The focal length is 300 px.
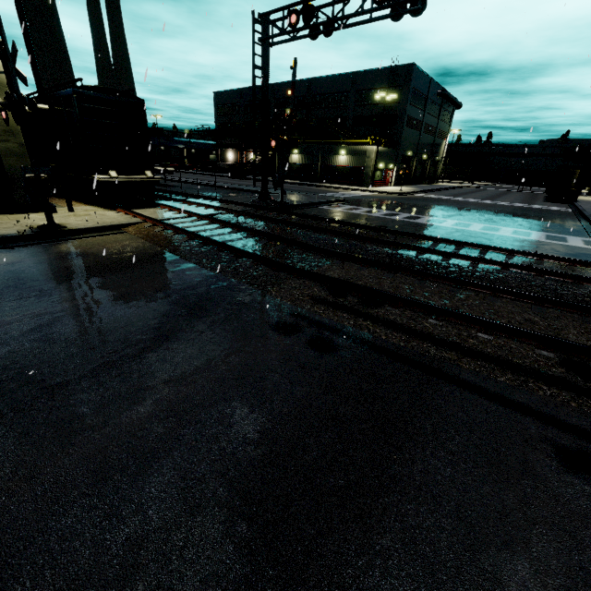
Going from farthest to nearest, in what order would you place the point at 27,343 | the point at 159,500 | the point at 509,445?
the point at 27,343, the point at 509,445, the point at 159,500

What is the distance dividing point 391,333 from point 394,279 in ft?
9.02

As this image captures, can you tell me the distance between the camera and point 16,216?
11742mm

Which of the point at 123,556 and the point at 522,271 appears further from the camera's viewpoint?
the point at 522,271

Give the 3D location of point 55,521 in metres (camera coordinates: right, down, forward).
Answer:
(-1.94, 1.83, 2.40)

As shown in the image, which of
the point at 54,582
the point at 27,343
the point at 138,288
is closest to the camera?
the point at 54,582

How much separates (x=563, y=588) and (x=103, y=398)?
15.2 feet

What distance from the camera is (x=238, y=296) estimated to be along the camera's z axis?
21.3ft

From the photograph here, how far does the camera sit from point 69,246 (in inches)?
368

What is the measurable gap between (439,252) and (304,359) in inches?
281

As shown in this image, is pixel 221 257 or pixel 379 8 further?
pixel 379 8

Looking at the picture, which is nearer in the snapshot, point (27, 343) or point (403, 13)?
point (27, 343)

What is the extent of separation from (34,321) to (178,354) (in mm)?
2874

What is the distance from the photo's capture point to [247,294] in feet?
21.8

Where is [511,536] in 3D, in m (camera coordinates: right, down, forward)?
(1.80, 2.00, 2.46)

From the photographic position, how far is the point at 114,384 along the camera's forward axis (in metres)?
3.85

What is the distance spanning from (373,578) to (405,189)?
4180 cm

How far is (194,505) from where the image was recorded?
2557 mm

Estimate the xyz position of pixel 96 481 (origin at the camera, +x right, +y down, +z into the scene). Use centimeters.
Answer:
(-182, 170, 270)

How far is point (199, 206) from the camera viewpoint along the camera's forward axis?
16.3m

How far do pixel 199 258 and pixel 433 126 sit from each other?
187 feet

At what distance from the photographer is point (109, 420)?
3.33 m

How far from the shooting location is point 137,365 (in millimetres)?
4223
